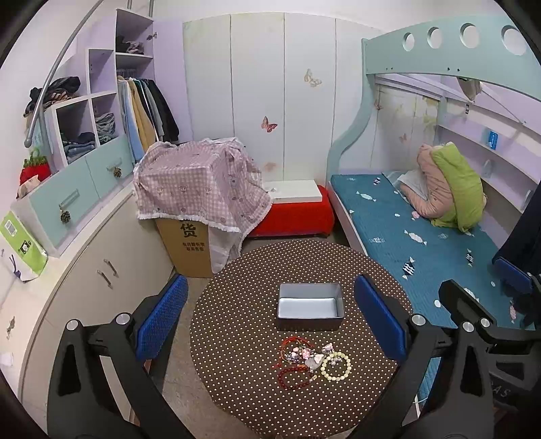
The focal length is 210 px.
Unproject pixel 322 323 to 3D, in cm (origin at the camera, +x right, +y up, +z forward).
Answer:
(10.5, -21.3, 37.8)

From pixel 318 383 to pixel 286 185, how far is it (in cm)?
149.6

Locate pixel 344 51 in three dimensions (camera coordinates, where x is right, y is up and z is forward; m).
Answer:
(0.555, 1.273, 1.127)

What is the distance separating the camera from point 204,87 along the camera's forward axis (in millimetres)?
1271

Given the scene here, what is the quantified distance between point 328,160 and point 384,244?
2.941 ft

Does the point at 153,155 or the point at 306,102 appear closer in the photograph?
the point at 153,155

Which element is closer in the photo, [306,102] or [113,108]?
[113,108]

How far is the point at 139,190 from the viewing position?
94.6cm

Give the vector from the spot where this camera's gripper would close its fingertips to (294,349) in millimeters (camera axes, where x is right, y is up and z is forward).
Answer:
(48, -234, 234)

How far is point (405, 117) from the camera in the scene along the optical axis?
1.394m

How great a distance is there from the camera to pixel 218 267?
1.263 metres

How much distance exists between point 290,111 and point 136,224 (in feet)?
4.273

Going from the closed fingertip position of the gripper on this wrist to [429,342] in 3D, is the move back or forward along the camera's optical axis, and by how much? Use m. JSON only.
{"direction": "back", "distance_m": 0.081}

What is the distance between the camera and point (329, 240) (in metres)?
1.641

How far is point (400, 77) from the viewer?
118.1 centimetres

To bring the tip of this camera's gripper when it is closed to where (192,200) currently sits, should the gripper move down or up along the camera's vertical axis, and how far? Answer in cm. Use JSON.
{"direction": "up", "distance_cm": 12.9}

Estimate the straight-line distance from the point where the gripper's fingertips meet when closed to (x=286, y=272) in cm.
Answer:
44.3

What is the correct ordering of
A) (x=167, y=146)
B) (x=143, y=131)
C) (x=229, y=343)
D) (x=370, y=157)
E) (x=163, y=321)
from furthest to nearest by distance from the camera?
(x=370, y=157) → (x=167, y=146) → (x=143, y=131) → (x=229, y=343) → (x=163, y=321)

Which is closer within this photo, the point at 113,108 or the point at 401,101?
the point at 113,108

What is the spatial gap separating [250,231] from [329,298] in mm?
1147

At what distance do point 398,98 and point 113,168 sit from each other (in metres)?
2.116

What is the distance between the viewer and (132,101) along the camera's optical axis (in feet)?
2.792

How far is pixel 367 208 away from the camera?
129.8 centimetres

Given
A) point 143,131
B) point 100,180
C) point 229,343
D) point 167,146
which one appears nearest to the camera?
point 229,343

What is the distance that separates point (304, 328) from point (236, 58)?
5.352 feet

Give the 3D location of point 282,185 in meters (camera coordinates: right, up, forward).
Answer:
(0.092, 0.269, 1.665)

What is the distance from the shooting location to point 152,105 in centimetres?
105.9
